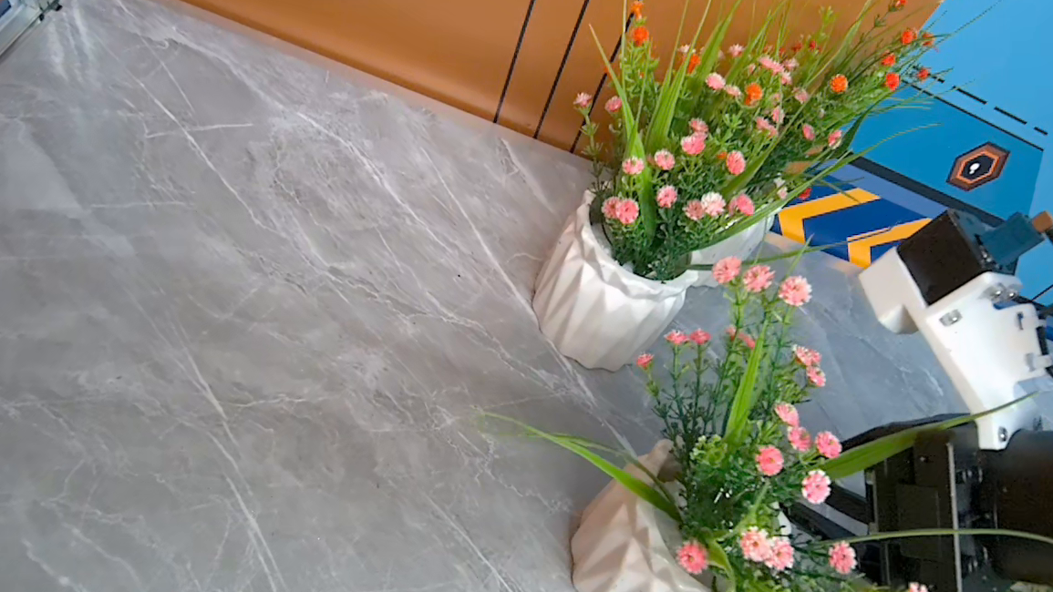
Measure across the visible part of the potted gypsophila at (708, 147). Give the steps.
Actual size ≈ 11.4 cm
Edges: (619, 50), (771, 216)
Size in the image = √((771 - 619)² + (216 - 50)²) = 225 px
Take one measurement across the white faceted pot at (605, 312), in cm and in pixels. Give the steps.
Actual size ≈ 8.4 cm
Edges: (550, 253), (658, 335)
Size in the image = √((658 - 550)² + (335 - 253)²) = 136 px
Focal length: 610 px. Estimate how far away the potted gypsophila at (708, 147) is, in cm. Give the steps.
Depth = focal length · actual size / size in the image = 610 · 11.4 / 225 = 30.9 cm
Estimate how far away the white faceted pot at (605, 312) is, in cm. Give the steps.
Depth = focal length · actual size / size in the image = 610 · 8.4 / 136 = 37.7 cm
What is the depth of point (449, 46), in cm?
49.3
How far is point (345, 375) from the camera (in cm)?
34.8
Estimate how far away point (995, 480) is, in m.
0.24
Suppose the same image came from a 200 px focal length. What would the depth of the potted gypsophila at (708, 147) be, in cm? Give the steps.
Depth = focal length · actual size / size in the image = 200 · 11.4 / 225 = 10.1 cm
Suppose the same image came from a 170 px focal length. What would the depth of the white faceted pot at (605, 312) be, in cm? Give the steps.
Depth = focal length · actual size / size in the image = 170 · 8.4 / 136 = 10.5 cm
